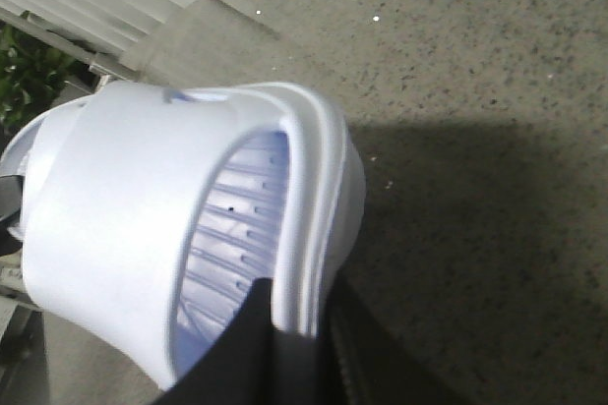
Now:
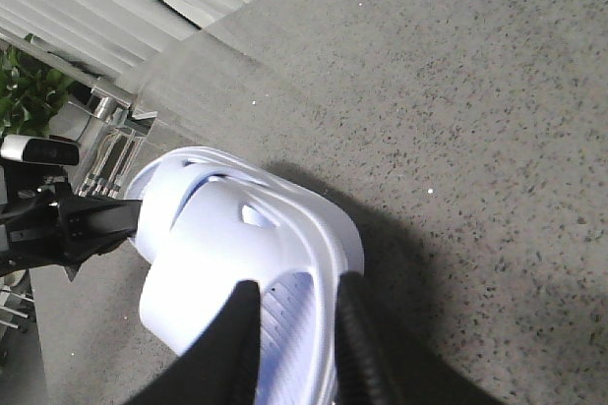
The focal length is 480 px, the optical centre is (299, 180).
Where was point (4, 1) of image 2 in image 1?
out of view
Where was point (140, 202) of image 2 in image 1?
moved
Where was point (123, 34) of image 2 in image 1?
[122, 5]
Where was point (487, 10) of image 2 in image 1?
out of view
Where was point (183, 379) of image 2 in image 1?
on the gripper
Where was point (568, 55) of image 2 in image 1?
out of view
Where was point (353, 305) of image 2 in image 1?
on the gripper
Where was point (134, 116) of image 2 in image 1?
hidden
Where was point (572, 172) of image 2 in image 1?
out of view
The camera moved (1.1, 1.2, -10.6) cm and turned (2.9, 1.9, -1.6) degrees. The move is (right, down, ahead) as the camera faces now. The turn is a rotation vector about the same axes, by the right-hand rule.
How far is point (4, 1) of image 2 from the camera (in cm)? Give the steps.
Same point in image 1: out of view, so can't triangulate
Depth ≈ 132.9 cm
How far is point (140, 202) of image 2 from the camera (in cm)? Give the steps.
Same point in image 1: it moved, so can't triangulate
Depth ≈ 39.9 cm
